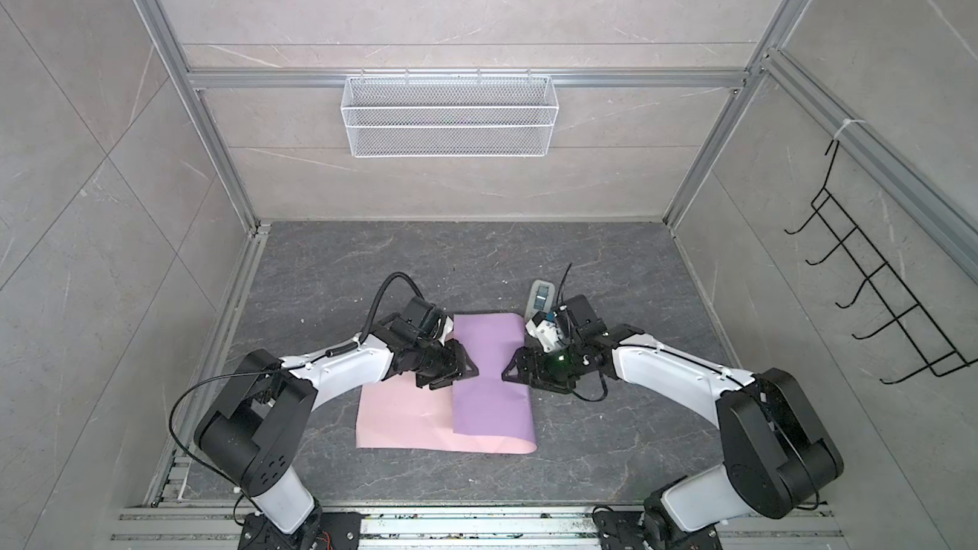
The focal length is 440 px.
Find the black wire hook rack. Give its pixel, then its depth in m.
(939, 355), 0.598 m
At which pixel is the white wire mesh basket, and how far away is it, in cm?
(377, 124), 95.2 cm
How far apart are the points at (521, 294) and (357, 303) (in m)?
0.397
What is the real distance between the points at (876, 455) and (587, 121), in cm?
79.5
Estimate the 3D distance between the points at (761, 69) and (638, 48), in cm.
25.5
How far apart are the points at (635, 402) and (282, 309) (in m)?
0.809
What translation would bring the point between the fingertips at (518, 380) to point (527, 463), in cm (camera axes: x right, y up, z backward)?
0.9, -14.2, 4.9
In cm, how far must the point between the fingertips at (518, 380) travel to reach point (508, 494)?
20.4
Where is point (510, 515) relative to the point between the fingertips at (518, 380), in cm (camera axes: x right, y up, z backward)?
-3.0, -21.4, 9.5
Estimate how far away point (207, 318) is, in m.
1.072
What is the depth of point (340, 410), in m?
0.892
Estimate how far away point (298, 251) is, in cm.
116.2
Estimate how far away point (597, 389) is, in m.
0.737
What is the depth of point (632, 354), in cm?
61.3
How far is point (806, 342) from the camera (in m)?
0.831
